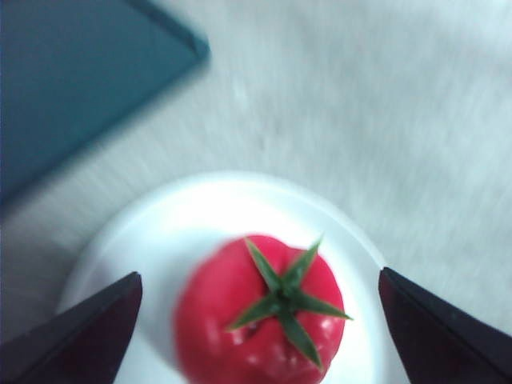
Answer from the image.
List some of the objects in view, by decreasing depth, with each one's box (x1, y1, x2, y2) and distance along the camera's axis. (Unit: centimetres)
- dark teal board: [2, 0, 209, 203], 26.4 cm
- white plate: [59, 173, 408, 384], 21.7 cm
- red tomato: [173, 235, 345, 384], 15.6 cm

